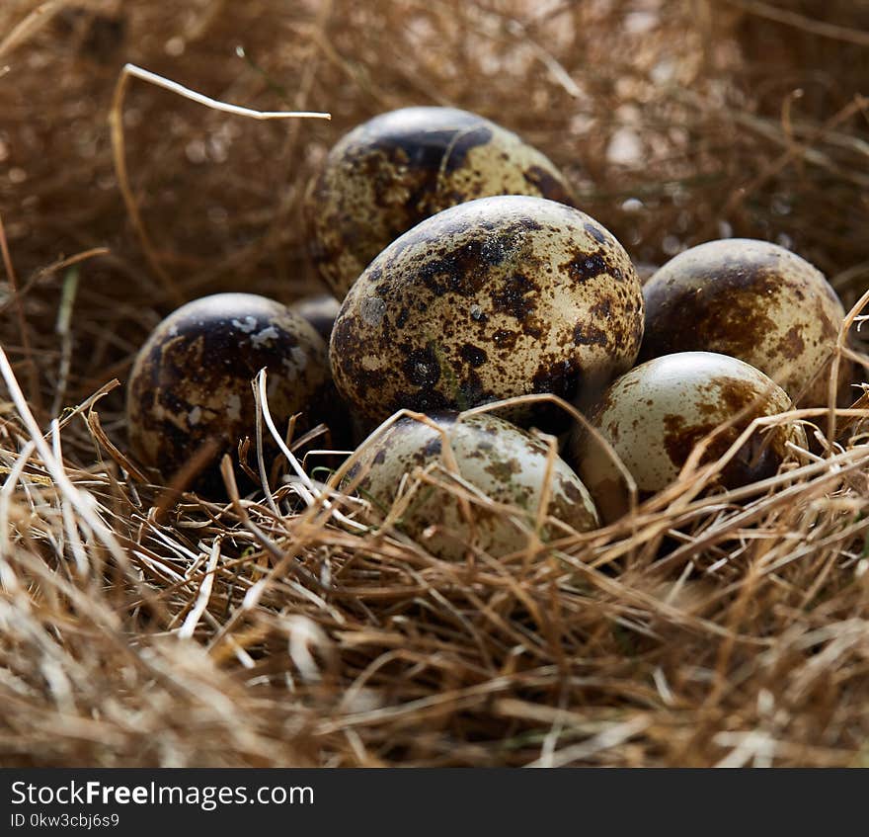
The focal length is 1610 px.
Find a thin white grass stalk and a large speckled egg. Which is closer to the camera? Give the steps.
Thin white grass stalk: pixel (216, 102), depth: about 18.0 cm
Large speckled egg: pixel (490, 311), depth: about 15.7 cm
Comparison: 15.7 < 18.0
Closer: large speckled egg
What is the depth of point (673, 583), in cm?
14.6
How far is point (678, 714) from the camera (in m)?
0.130
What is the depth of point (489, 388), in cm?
15.8
